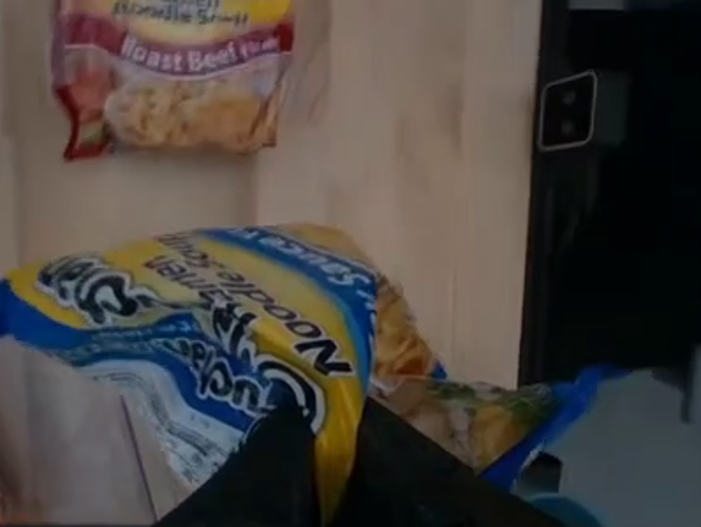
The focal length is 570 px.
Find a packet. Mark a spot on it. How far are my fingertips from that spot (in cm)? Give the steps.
Where the fingertips would meet: at (333, 421), depth ≈ 11.0 cm
Packet: at (168, 67), depth ≈ 28.9 cm
Forward = object depth - fingertip depth = 28.9 - 11.0 = 17.9 cm
Right of the fingertips ≈ -6.8 cm
Down from the fingertips ≈ -14.8 cm
Distance = √(forward² + right² + down²) = √(17.9² + (-6.8)² + (-14.8)²) = 24.2 cm
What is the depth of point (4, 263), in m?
0.318
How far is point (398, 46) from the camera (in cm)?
36.3
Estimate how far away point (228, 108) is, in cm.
30.4
